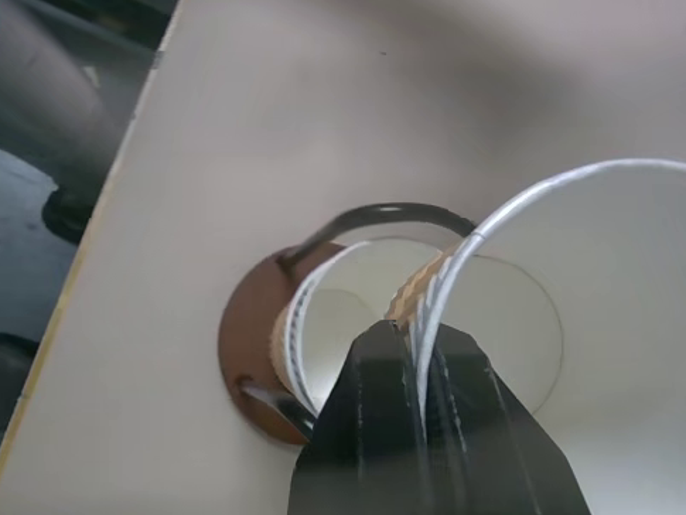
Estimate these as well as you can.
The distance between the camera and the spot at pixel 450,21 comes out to 13.7 inches.
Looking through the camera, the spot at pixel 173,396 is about 10.3 inches away.
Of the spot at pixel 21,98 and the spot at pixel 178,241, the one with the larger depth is the spot at pixel 21,98.
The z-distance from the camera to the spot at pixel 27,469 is 9.5 inches.
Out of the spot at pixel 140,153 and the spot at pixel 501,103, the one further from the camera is the spot at pixel 501,103.
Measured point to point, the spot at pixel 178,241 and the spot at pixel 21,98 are 9.4 inches apart.
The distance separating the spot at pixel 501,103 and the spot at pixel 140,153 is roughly 8.4 inches.
